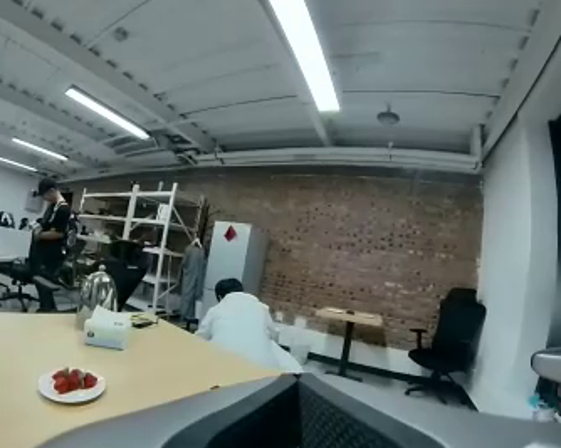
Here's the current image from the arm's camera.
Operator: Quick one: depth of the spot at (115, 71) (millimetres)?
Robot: 2300 millimetres
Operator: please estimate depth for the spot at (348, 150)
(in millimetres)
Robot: 2764 millimetres
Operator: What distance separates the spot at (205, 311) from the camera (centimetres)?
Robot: 285.4 centimetres
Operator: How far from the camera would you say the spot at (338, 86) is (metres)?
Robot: 2.292 metres
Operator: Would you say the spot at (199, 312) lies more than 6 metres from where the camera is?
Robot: no
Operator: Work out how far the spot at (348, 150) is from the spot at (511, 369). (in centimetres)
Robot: 261.1 centimetres
